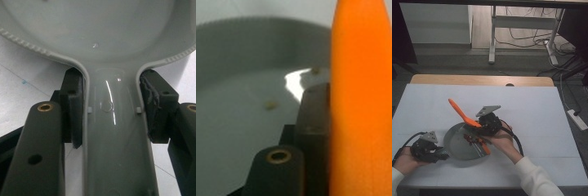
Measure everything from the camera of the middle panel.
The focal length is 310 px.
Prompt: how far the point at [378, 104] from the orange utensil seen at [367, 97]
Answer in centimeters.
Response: 0.4 cm

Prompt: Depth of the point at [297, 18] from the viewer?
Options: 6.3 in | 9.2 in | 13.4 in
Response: 9.2 in

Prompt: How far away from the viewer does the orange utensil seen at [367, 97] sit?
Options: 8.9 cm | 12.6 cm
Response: 8.9 cm

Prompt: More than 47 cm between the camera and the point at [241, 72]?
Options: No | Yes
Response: No

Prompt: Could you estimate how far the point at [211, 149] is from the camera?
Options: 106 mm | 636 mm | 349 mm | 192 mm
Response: 192 mm

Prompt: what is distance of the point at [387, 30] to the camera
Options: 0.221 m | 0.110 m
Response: 0.110 m

